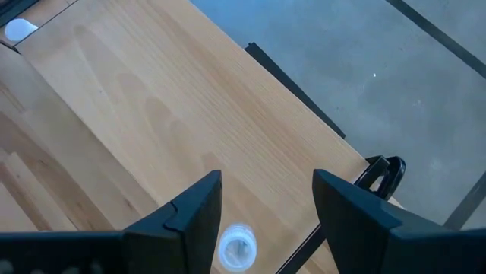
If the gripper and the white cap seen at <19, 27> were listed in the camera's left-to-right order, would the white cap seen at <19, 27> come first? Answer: yes
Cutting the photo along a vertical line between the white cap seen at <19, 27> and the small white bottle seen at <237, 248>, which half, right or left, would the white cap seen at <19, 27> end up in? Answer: left
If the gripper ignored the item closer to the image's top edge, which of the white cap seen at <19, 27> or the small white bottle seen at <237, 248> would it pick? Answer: the small white bottle
